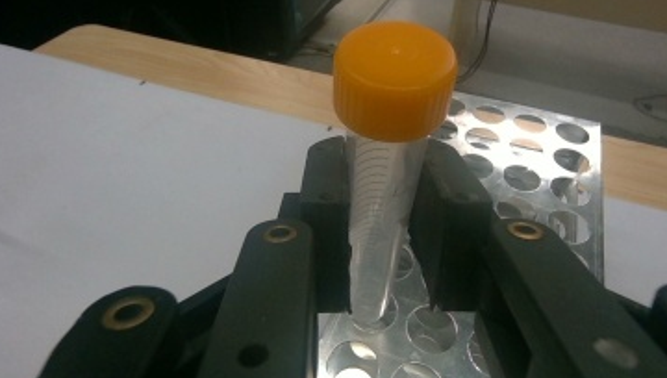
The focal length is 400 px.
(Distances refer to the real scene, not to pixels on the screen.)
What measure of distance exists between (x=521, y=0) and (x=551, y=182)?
50.74 inches

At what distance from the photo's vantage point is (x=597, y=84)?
155.8cm

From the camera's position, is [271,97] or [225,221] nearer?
[225,221]

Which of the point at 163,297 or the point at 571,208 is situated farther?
the point at 571,208

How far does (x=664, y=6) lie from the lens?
3.511 ft

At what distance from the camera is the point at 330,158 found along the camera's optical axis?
8.8 cm

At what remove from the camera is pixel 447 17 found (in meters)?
1.967

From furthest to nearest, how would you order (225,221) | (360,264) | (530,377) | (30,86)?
(30,86) → (225,221) → (360,264) → (530,377)

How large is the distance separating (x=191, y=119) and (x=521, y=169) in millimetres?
275

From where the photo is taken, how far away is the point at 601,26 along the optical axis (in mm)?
1865

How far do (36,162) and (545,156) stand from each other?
0.369m

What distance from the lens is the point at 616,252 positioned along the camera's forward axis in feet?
0.839

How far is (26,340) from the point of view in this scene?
233mm

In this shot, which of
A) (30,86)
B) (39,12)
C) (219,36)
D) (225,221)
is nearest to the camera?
(225,221)

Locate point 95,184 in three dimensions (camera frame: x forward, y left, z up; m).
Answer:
(0.309, 0.179, 0.004)

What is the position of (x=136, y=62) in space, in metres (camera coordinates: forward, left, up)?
(0.462, 0.225, 0.145)

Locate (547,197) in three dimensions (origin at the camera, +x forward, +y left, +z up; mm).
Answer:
(194, -105, -4)

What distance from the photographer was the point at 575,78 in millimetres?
1587

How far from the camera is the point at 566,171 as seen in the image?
0.205 metres

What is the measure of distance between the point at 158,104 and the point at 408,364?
0.327m

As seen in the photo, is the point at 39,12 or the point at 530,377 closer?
the point at 530,377

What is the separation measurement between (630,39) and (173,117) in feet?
7.148
